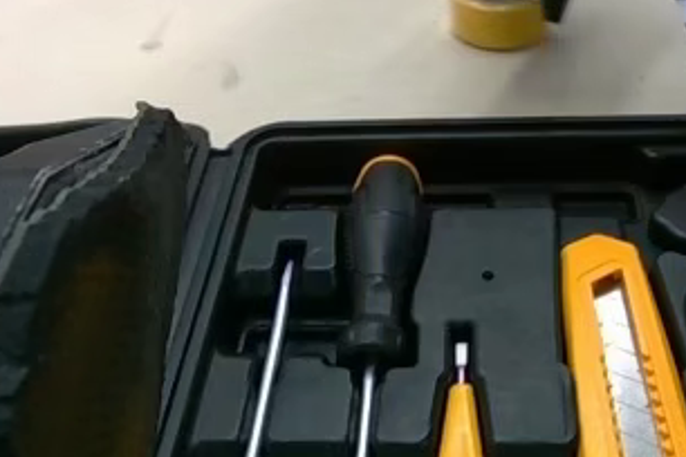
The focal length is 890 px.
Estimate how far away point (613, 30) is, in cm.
41.8
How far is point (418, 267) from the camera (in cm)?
27.0
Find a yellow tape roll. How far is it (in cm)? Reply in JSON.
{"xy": [494, 19], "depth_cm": 40.1}
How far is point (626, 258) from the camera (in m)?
0.267
